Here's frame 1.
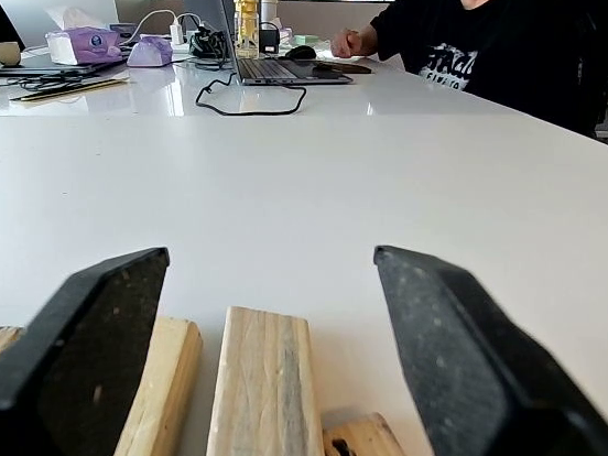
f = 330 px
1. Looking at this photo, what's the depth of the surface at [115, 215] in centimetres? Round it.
23 centimetres
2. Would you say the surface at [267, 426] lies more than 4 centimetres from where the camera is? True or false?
true
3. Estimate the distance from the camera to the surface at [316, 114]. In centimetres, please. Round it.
49 centimetres
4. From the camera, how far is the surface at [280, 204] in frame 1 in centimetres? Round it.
26 centimetres
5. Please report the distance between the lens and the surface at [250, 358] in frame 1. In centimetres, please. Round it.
12 centimetres
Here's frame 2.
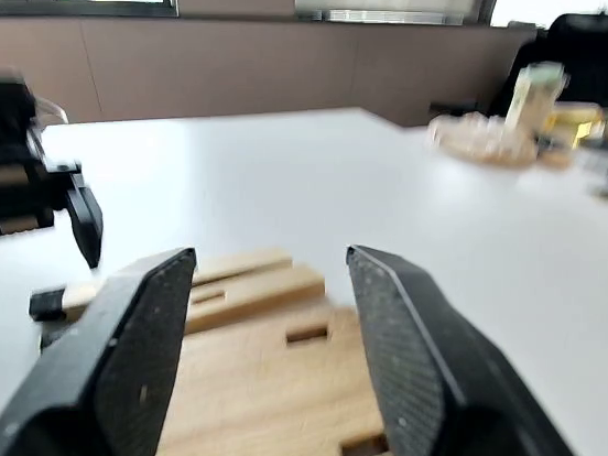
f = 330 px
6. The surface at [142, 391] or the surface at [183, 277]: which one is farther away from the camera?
the surface at [183, 277]
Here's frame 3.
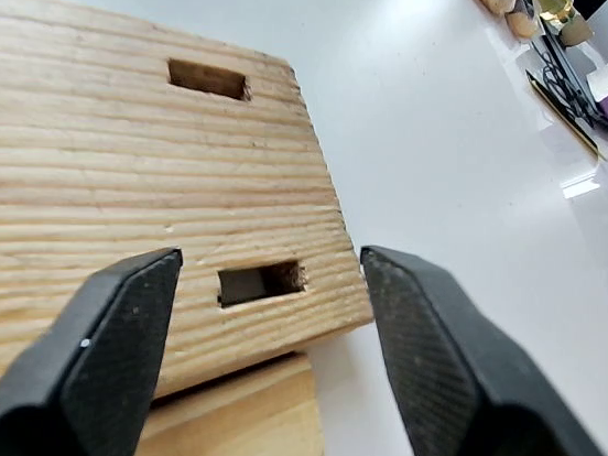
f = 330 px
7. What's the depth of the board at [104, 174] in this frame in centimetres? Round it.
10 centimetres
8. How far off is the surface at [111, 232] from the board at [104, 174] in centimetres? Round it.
2 centimetres
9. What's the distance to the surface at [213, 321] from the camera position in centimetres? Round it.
10 centimetres
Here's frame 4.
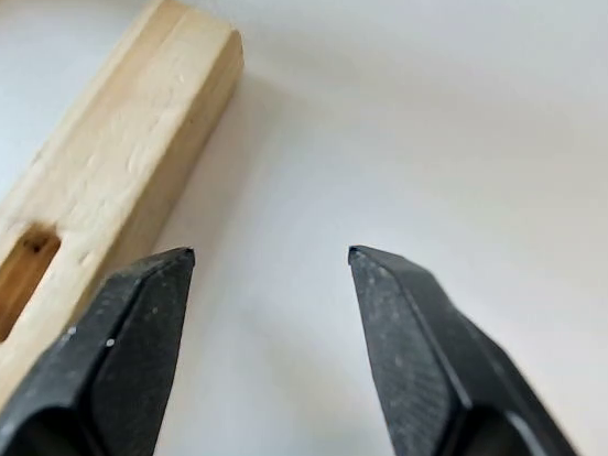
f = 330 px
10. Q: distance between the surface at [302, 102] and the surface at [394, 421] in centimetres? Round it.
12 centimetres
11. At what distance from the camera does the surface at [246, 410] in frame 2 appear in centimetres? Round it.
19 centimetres
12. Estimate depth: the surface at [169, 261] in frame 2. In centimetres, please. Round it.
8 centimetres
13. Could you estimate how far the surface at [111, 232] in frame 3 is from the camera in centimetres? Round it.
10 centimetres
